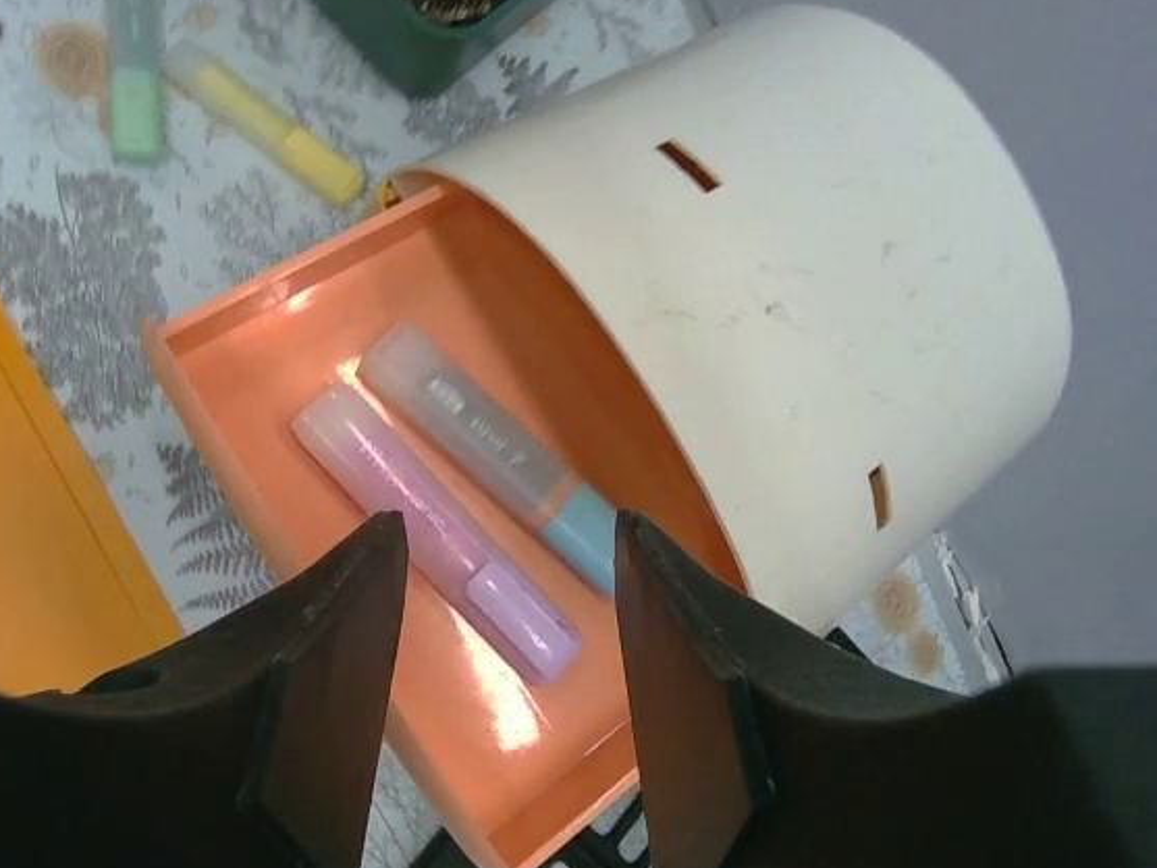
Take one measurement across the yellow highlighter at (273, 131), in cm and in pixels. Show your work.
Actual size: about 12.0 cm
Endpoints: (169, 51), (355, 194)
Size in the image = sqrt((355 - 169)^2 + (194 - 51)^2) = 235 px
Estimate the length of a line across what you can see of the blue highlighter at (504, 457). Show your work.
Actual size: about 2.4 cm
Endpoints: (479, 485), (528, 431)
Size in the image = sqrt((528 - 479)^2 + (485 - 431)^2) = 73 px
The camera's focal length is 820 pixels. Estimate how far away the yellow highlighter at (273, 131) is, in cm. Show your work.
Distance from the camera = focal length * actual size / size in the image = 820 * 12.0 / 235 = 41.9 cm
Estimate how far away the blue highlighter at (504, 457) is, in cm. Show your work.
Distance from the camera = focal length * actual size / size in the image = 820 * 2.4 / 73 = 27.0 cm
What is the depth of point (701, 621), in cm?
9.1
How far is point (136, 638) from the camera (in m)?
0.39
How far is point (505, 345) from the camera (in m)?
0.28
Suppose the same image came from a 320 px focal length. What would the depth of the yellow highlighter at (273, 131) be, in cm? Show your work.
Distance from the camera = focal length * actual size / size in the image = 320 * 12.0 / 235 = 16.3 cm
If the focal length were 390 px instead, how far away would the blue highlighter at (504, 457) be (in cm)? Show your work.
Distance from the camera = focal length * actual size / size in the image = 390 * 2.4 / 73 = 12.8 cm
